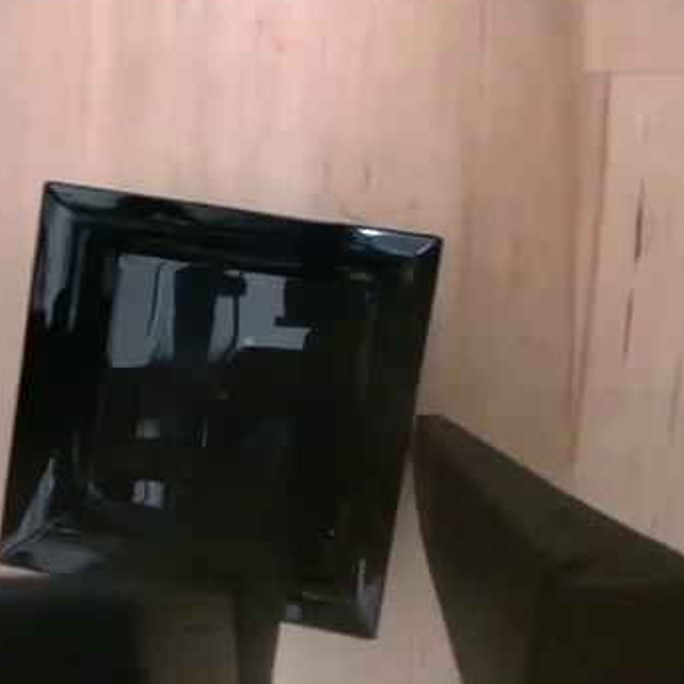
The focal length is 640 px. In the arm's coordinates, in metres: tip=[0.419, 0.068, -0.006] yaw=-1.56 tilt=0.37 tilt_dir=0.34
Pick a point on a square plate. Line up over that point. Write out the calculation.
Square plate: pixel (214, 400)
Spot straight below the gripper: (358, 440)
Error right in the image ≈ -0.023 m
Error up in the image ≈ 0.007 m
Image right, in the arm's axes = (cos(yaw), sin(yaw)) = (cos(-1.56), sin(-1.56)) = (0.011, -1.000)
Image up, in the arm's axes = (-sin(yaw), cos(yaw)) = (1.000, 0.011)
Move = error right × image right + error up × image up = -0.023 × (0.011, -1.000) + 0.007 × (1.000, 0.011) = (0.007, 0.023) m
New position = tip + move = (0.419, 0.068) + (0.007, 0.023) = (0.426, 0.091) m
Length of the move = √(0.007² + 0.023²) = 0.024 m
Lined up before moving (within 0.02 m)? 0.024 ≥ 0.02, so no
